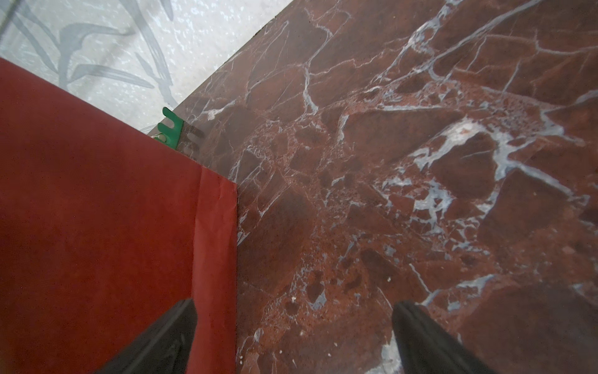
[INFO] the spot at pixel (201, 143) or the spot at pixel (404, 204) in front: spot at pixel (404, 204)
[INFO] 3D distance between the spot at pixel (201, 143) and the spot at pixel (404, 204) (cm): 31
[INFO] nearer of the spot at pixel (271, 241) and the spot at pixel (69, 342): spot at pixel (69, 342)
